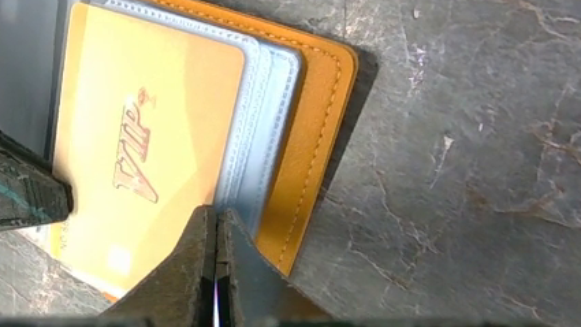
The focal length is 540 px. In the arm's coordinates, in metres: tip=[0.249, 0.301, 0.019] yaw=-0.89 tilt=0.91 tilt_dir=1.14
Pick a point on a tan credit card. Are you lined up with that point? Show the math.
Tan credit card: pixel (148, 89)
Where the gripper would land if lowered straight down: (234, 212)
Gap right in the image ≈ -0.019 m
Gap up in the image ≈ 0.036 m
Image right, in the arm's axes = (cos(yaw), sin(yaw)) = (cos(-0.89), sin(-0.89)) = (0.629, -0.777)
Image up, in the arm's axes = (-sin(yaw), cos(yaw)) = (0.777, 0.629)
Move = gap right · image right + gap up · image up = -0.019 · (0.629, -0.777) + 0.036 · (0.777, 0.629) = (0.016, 0.037) m
New position = tip + move = (0.249, 0.301) + (0.016, 0.037) = (0.265, 0.338) m
Length of the move = √(0.016² + 0.037²) = 0.040 m
Lined up (within 0.02 m)? 0.040 ≥ 0.02, so no
